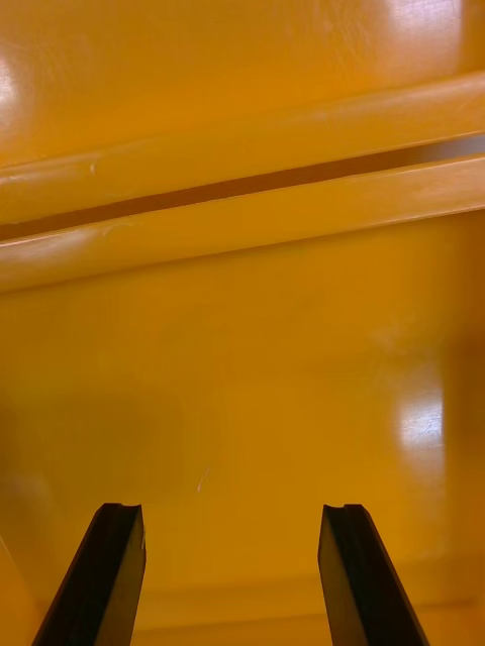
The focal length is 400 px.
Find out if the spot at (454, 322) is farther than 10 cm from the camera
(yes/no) yes
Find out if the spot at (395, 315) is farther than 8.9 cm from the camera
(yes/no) yes
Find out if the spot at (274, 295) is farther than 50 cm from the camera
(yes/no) no
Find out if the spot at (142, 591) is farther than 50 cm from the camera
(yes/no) no
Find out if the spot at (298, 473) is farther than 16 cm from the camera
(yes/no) yes
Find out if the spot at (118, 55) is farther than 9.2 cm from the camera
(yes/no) yes
